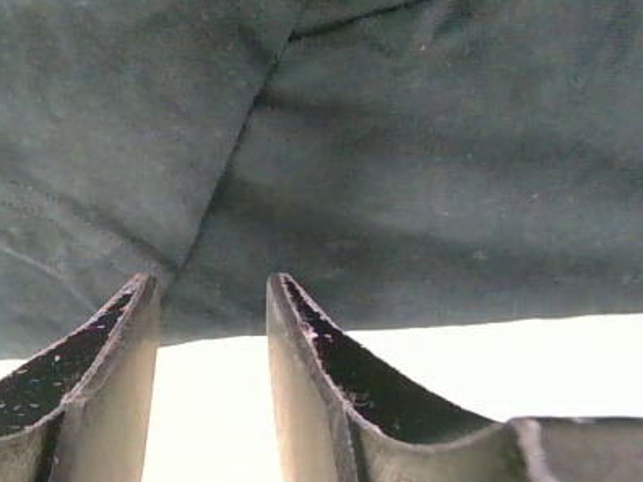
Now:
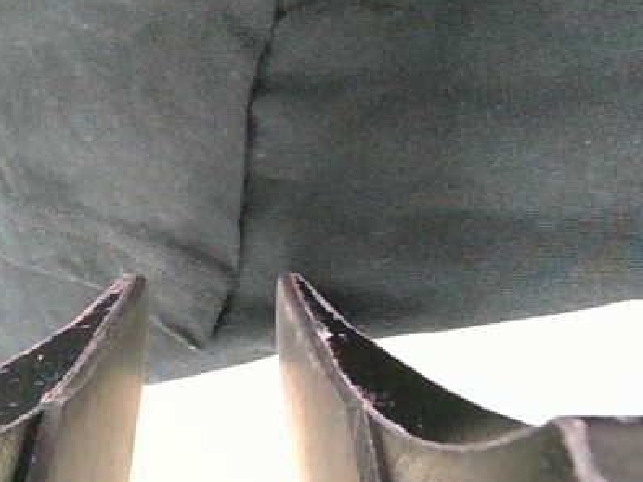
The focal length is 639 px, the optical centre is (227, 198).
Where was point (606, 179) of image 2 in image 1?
[539, 226]
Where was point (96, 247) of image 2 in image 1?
[38, 221]
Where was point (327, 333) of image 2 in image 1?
[312, 334]
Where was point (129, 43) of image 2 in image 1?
[131, 29]
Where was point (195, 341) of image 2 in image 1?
hidden
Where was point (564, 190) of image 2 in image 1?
[505, 230]
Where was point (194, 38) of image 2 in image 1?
[203, 40]
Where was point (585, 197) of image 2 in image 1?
[520, 237]
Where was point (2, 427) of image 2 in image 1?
on the gripper
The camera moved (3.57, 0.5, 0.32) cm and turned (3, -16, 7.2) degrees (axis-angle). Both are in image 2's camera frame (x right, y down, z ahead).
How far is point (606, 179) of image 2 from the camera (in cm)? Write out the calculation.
Match in image 1: (539, 226)
Lens distortion: small
Without the rotation = (539, 226) rotated by (-3, 16, -7.2) degrees = (807, 209)
Shift in x = 807 - 606 = 201 px
Pixels from centre = 807 - 227 = 580 px
Depth = (focal length × move right - pixels from centre × move ahead) / shift = (639 × 3.57 - 580 × 0.32) / 201 = (2281.23 - 185.6) / 201 = 2095.63 / 201 = 10.4 cm
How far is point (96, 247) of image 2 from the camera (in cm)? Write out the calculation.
Match in image 1: (38, 221)
Lens distortion: small
Without the rotation = (38, 221) rotated by (-3, 16, -7.2) degrees = (227, 265)
Shift in x = 227 - 96 = 131 px
Pixels from centre = 227 - 227 = 0 px
Depth = (focal length × move right - pixels from centre × move ahead) / shift = (639 × 3.57 - 0 × 0.32) / 131 = (2281.23 - 0) / 131 = 2281.23 / 131 = 17.4 cm
